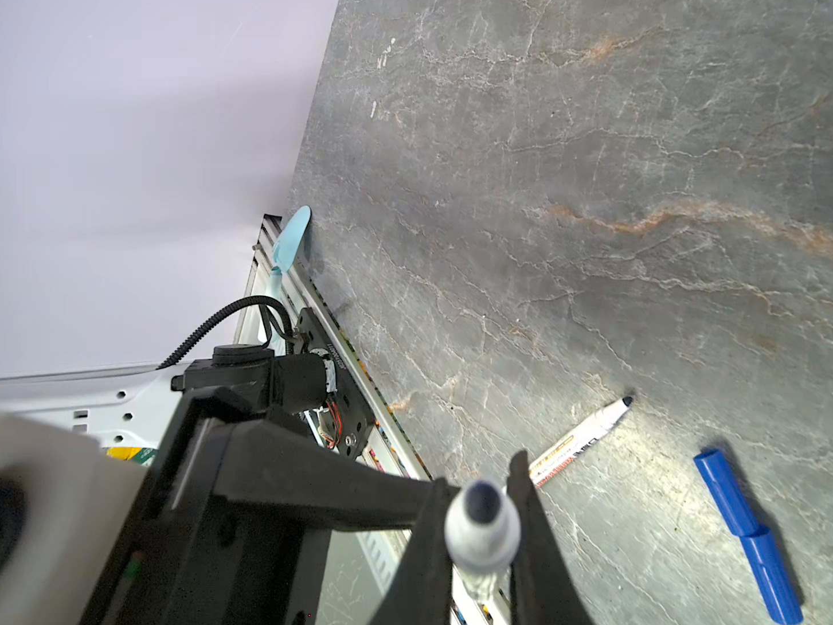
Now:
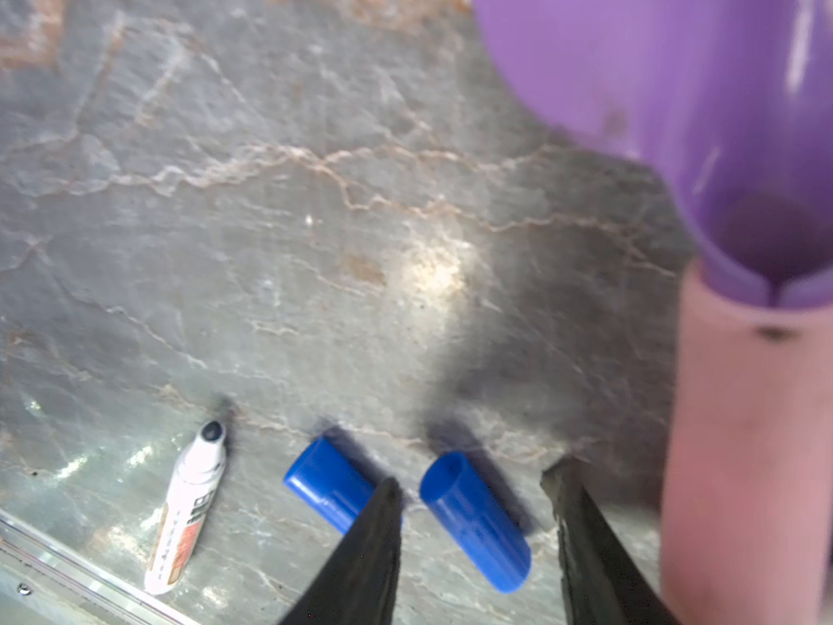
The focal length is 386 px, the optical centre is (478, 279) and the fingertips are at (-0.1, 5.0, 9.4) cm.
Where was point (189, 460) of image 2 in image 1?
[585, 422]
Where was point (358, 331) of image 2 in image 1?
[746, 371]
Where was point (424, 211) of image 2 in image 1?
[813, 323]
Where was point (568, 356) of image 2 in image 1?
out of view
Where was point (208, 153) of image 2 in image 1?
[700, 278]
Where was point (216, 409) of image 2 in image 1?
[621, 394]
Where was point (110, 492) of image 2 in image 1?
[497, 433]
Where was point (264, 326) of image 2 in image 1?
[685, 356]
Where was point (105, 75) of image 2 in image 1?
[664, 242]
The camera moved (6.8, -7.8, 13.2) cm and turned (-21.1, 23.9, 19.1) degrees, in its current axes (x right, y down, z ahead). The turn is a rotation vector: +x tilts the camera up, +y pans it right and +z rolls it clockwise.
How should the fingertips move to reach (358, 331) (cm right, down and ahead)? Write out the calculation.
In image 1: (746, 371)
Lens distortion: small
Corrected for the turn = (746, 371) rotated by (21.1, -23.9, -19.1) degrees = (546, 170)
Shift in x = 546 - 358 = 188 px
Pixels from centre = 546 - 478 = 68 px
Depth = (focal length · move right - pixels from centre · move ahead) / shift = (386 · 6.8 - 68 · 13.2) / 188 = (2624.8 - 897.6) / 188 = 1727.2 / 188 = 9.2 cm
Right of the camera = (x - centre x) · depth / focal length = (358 - 478) · 9.2 / 386 = -2.9 cm
Down from the camera = (y - centre y) · depth / focal length = (331 - 279) · 9.2 / 386 = 1.2 cm
Offset = (right, down, depth) - fingertips = (-2.9, 1.2, 9.2) - (-0.1, 5.0, 9.4) = (-2.8, -3.8, -0.2) cm
If I closed now, would that point be between the fingertips? no
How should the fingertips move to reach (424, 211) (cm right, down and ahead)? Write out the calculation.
In image 1: (813, 323)
Lens distortion: small
Corrected for the turn = (813, 323) rotated by (21.1, -23.9, -19.1) degrees = (585, 113)
Shift in x = 585 - 424 = 161 px
Pixels from centre = 585 - 478 = 107 px
Depth = (focal length · move right - pixels from centre · move ahead) / shift = (386 · 6.8 - 107 · 13.2) / 161 = (2624.8 - 1412.4) / 161 = 1212.4 / 161 = 7.5 cm
Right of the camera = (x - centre x) · depth / focal length = (424 - 478) · 7.5 / 386 = -1.0 cm
Down from the camera = (y - centre y) · depth / focal length = (211 - 279) · 7.5 / 386 = -1.3 cm
Offset = (right, down, depth) - fingertips = (-1.0, -1.3, 7.5) - (-0.1, 5.0, 9.4) = (-0.9, -6.3, -1.9) cm
If I closed now, would that point be between the fingertips? no
